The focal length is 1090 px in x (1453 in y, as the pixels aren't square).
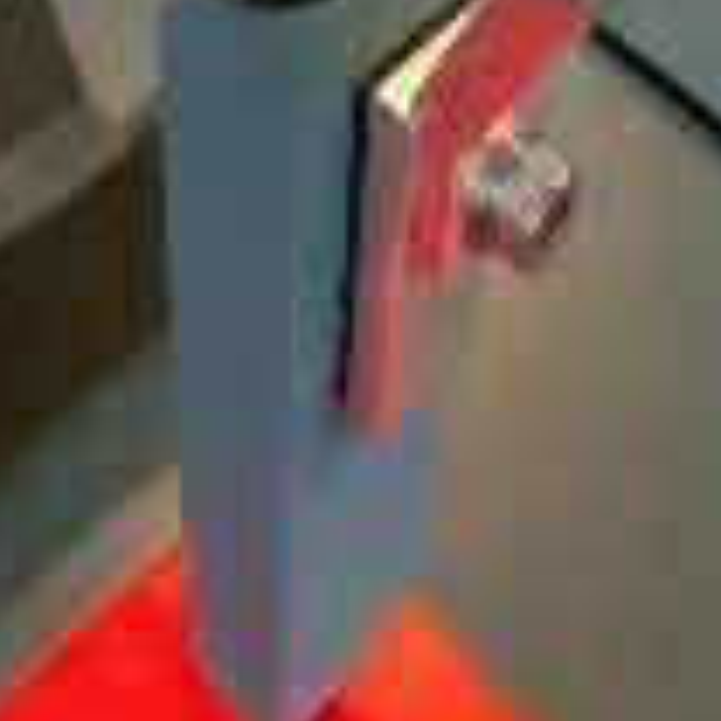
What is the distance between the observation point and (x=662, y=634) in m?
0.300

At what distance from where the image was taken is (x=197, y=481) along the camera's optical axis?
0.550 feet

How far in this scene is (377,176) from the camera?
128 millimetres

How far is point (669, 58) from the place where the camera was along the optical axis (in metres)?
0.422

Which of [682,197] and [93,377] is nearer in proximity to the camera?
[93,377]

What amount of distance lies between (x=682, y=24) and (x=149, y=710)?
29.7cm

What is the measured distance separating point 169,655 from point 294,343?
104mm

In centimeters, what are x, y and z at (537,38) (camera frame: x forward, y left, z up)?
(11.2, -1.7, 2.4)

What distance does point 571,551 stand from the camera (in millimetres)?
311

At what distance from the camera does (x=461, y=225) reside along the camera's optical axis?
126mm

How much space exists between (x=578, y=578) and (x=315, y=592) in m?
0.152

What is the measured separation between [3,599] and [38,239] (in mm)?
73

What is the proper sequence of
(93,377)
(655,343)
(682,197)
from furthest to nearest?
(682,197) > (655,343) > (93,377)

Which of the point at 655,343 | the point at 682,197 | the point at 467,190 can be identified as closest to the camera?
the point at 467,190

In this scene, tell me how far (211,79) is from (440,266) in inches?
1.21

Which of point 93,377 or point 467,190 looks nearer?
point 467,190

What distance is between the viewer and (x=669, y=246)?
380 mm

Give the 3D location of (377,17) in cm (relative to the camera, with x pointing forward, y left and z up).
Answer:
(13.3, -0.2, 3.0)

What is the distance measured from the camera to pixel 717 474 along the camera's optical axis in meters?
0.331

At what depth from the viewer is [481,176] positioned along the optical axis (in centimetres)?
12.3

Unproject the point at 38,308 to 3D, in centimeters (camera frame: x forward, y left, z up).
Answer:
(29.1, 8.7, 1.0)
